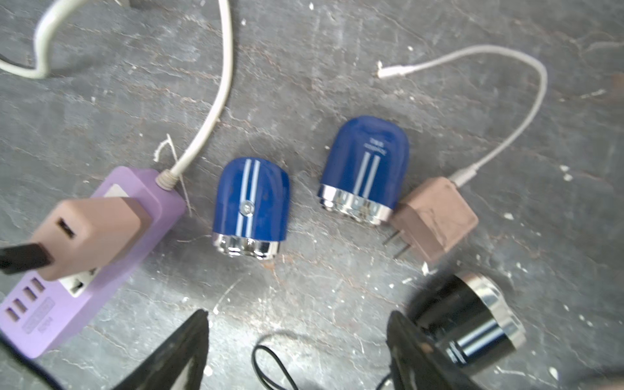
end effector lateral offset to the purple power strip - 19.5 centimeters to the left
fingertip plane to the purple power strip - 4.5 centimeters
